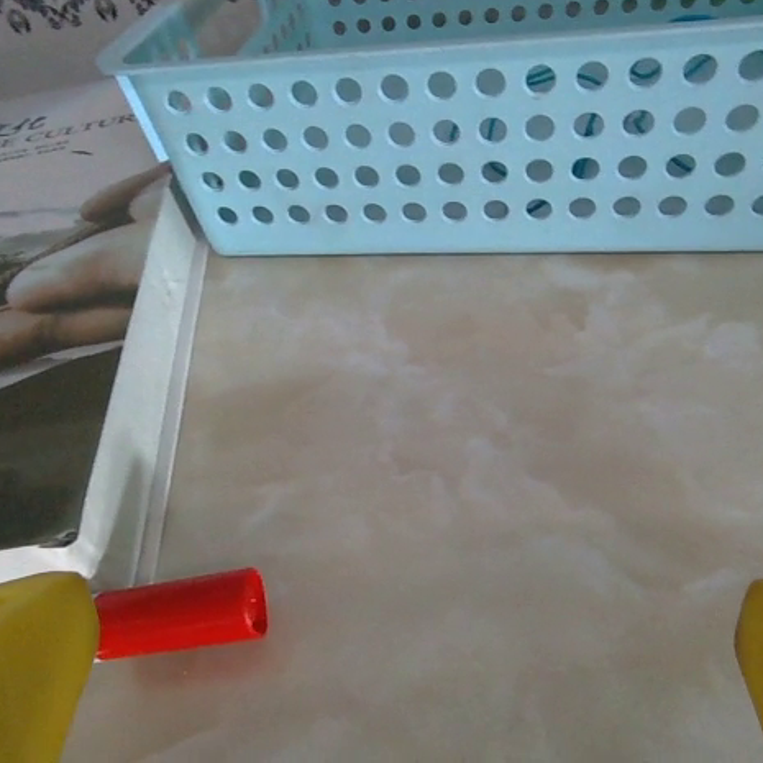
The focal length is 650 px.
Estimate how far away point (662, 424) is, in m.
0.186
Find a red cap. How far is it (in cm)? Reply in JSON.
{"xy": [217, 607], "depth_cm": 14.7}
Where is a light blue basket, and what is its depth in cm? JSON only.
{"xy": [333, 114], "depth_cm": 20.7}
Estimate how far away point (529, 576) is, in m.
0.160
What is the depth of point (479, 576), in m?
0.162
